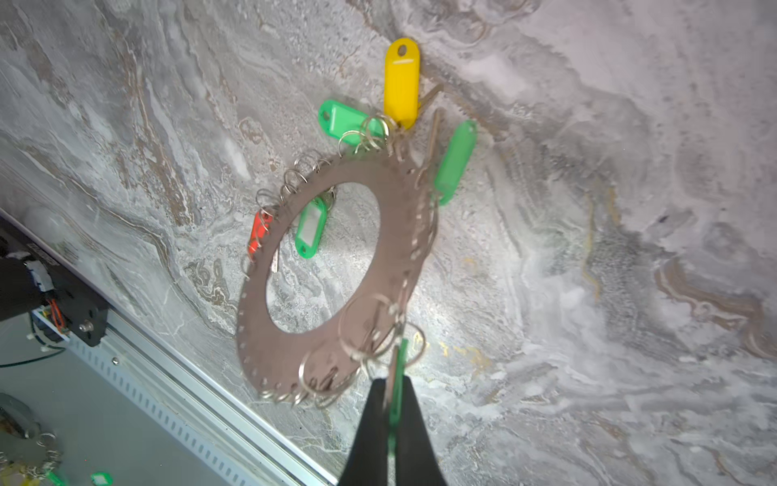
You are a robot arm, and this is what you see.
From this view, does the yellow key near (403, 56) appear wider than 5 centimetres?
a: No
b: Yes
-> a
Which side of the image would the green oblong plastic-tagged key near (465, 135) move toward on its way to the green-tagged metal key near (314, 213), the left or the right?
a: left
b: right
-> a
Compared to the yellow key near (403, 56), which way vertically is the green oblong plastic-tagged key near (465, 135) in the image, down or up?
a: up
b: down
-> b
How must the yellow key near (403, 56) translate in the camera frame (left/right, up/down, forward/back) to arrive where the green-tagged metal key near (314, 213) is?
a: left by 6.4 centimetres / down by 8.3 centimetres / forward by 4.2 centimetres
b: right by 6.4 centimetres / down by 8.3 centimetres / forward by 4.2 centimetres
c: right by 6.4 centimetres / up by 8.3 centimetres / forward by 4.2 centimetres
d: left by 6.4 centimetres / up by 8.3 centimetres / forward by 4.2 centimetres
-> a
